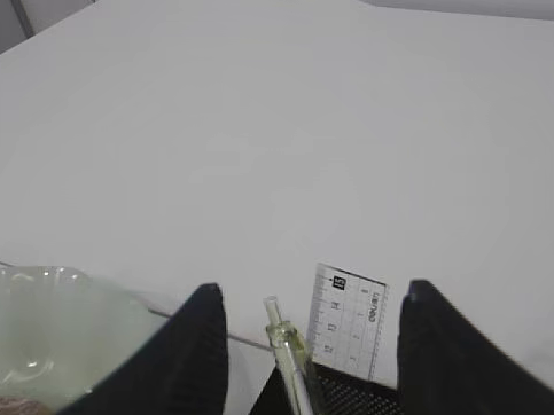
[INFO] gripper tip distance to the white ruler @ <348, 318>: 10.3 centimetres
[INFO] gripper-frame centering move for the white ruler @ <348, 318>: 1.6 centimetres to the right, then 6.6 centimetres down
